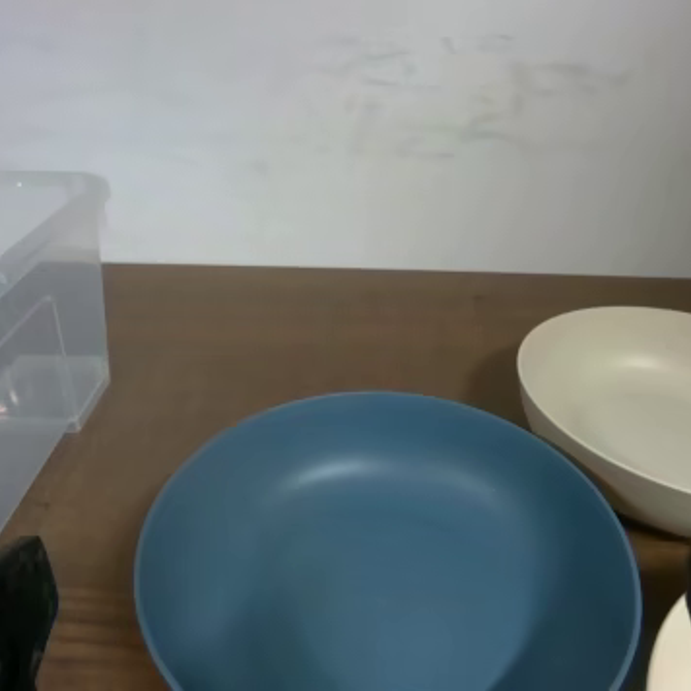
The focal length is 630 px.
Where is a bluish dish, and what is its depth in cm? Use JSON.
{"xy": [385, 552], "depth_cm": 31.5}
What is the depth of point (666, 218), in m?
0.608
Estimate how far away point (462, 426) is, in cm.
33.8
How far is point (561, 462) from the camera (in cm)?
30.0
